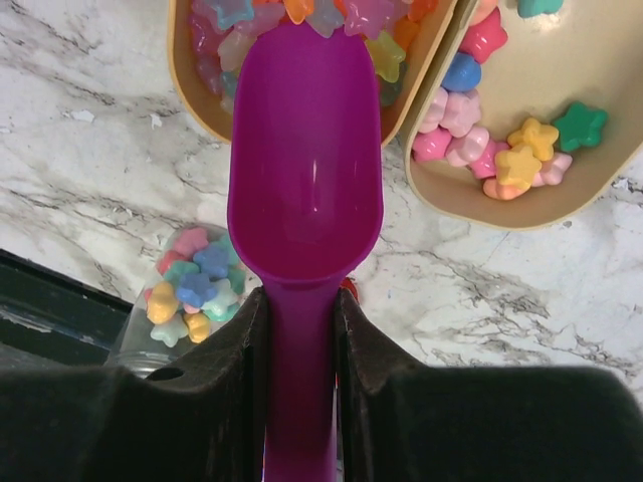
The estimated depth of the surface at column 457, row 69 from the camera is 17.5 centimeters.
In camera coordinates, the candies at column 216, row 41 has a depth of 17.3 centimeters.
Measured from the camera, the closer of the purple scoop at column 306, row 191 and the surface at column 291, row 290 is the surface at column 291, row 290.
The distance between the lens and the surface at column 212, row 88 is 18.2 centimeters.
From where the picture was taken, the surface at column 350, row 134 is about 16.1 centimeters away.
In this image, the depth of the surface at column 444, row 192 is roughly 21.5 centimeters.
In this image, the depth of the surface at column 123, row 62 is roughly 20.3 centimeters.
